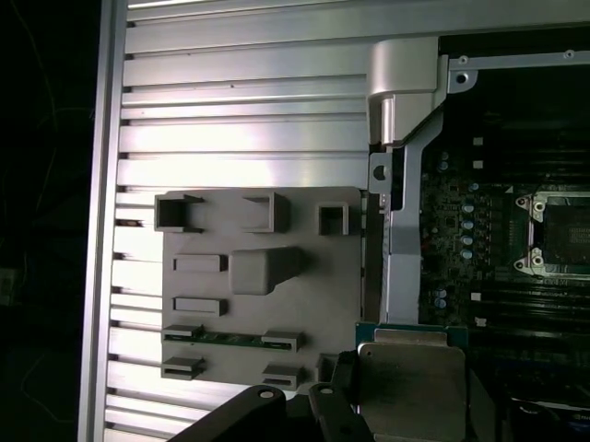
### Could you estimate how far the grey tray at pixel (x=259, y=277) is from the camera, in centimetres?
The depth is 23.2 cm.

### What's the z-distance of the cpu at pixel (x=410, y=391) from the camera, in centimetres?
Estimated at 12.0 cm.

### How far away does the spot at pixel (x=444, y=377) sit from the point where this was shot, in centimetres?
I'd estimate 11.8 cm.

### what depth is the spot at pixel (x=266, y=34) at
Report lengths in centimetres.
Around 36.8 cm.

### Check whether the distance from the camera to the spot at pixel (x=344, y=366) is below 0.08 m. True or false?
False

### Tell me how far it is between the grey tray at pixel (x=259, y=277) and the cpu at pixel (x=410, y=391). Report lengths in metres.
It's about 0.129 m.

